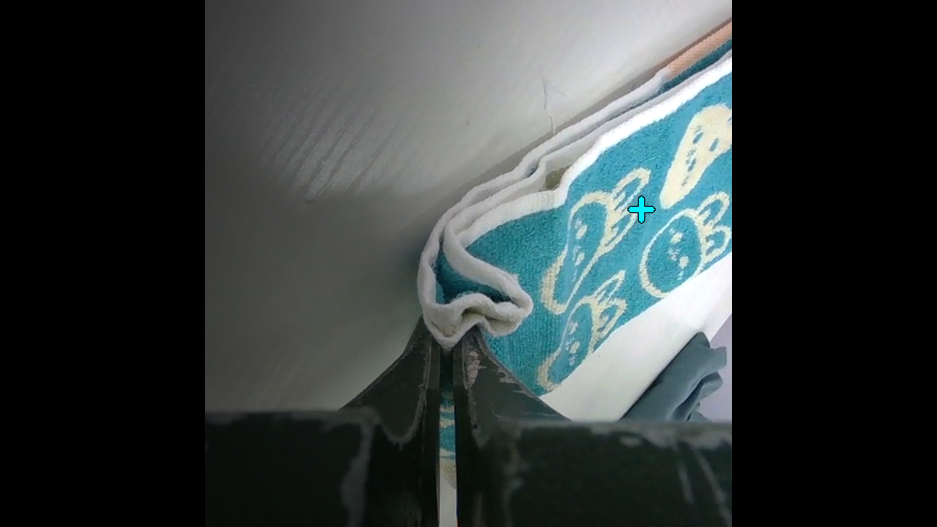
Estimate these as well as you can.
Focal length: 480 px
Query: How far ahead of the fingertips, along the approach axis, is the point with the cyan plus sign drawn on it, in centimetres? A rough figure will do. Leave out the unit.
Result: 6
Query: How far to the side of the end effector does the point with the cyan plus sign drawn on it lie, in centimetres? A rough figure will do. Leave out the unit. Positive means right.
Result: 8
